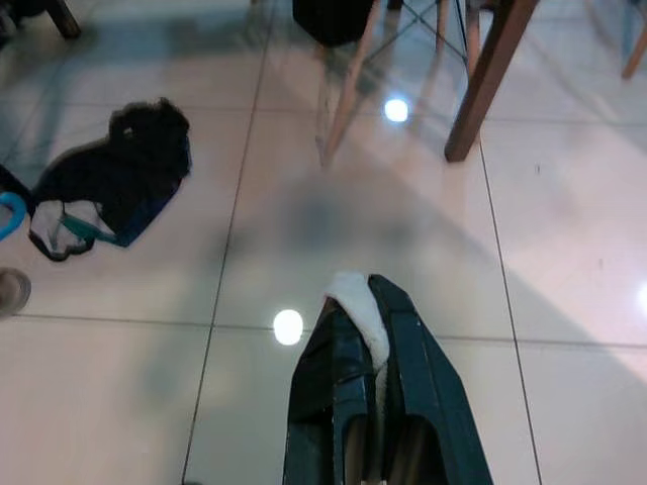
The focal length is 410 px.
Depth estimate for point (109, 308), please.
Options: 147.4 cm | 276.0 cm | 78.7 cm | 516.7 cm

78.7 cm

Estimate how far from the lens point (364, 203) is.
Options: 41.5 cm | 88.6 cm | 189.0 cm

88.6 cm

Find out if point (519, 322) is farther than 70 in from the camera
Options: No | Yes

No

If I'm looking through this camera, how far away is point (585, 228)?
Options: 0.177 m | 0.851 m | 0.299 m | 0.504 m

0.851 m

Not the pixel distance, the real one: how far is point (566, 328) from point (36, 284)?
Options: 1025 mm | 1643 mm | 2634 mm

1025 mm

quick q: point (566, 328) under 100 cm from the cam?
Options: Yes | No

Yes

